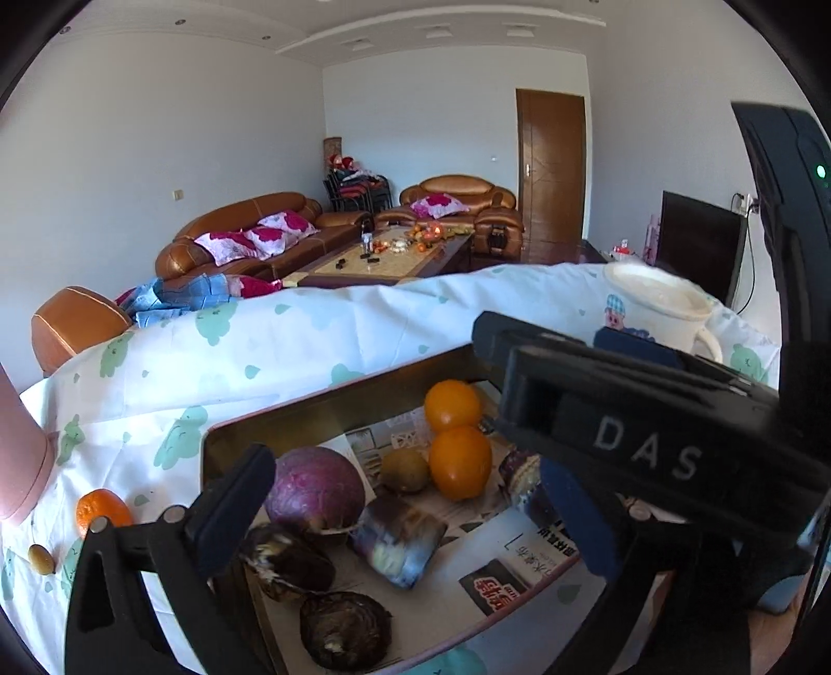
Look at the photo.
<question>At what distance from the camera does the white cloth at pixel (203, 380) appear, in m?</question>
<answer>0.234</answer>
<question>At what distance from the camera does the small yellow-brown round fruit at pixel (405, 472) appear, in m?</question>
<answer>0.161</answer>
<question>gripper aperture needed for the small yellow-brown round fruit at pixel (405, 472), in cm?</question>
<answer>2.6</answer>
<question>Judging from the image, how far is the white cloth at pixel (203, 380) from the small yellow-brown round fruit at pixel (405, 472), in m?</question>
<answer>0.193</answer>
